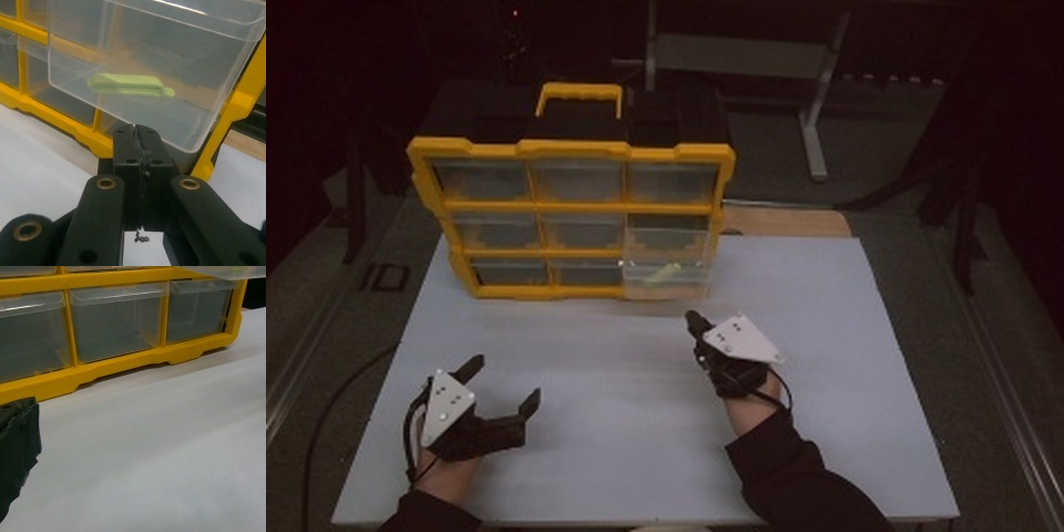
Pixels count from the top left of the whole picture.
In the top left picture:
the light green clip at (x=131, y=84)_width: 0.5 in
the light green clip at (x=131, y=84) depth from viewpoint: 5.5 in
